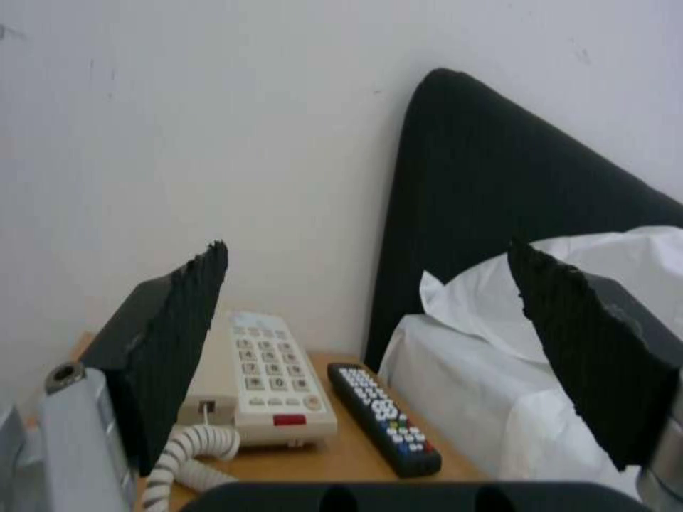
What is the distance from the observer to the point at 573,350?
9.4 cm

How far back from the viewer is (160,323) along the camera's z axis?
8.2 centimetres

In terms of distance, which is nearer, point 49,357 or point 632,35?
point 49,357

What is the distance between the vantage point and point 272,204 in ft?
1.790

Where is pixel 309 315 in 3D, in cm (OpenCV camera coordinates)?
(-5.3, 7.4, 59.4)

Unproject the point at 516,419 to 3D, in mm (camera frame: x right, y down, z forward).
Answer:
(181, 126, 357)

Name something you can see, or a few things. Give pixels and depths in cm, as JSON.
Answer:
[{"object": "black headboard", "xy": [499, 178], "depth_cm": 65.2}]

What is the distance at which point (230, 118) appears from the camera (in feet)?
1.655

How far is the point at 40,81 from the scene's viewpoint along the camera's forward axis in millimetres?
409

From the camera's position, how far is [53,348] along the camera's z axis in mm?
440

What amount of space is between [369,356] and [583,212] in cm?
53.2

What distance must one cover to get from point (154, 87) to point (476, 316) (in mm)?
541

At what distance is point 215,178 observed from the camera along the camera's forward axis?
50.4 cm

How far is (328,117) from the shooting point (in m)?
0.570

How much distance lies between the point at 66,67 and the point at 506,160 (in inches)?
27.01

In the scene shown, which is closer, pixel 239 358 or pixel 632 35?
pixel 239 358

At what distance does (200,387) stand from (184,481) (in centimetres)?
5.1

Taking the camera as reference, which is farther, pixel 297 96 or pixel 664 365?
pixel 297 96
